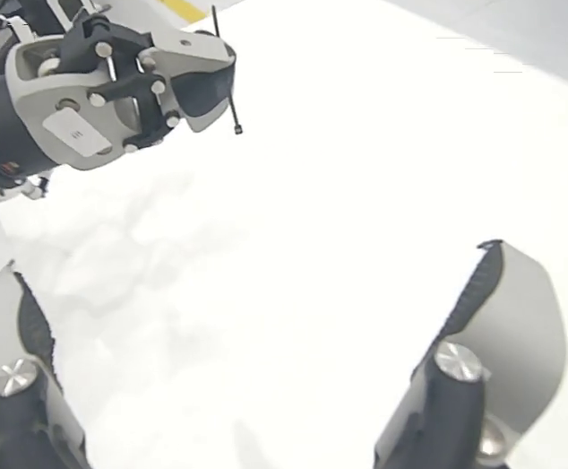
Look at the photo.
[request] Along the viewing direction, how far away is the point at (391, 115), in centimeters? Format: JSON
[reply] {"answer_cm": 45.7}
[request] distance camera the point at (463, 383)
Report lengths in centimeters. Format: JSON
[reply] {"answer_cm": 7.4}
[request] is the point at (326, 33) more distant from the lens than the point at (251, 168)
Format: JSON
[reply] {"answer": true}
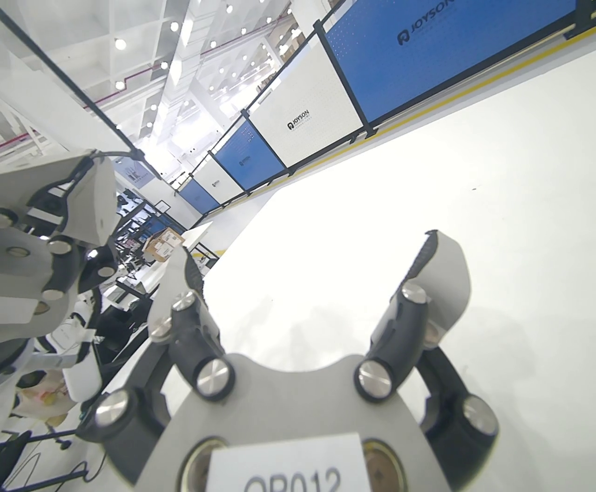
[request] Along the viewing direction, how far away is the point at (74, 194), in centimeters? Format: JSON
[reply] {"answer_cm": 10.0}
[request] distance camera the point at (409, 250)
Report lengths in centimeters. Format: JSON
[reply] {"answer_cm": 21.8}
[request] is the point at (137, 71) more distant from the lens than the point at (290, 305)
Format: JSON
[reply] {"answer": true}
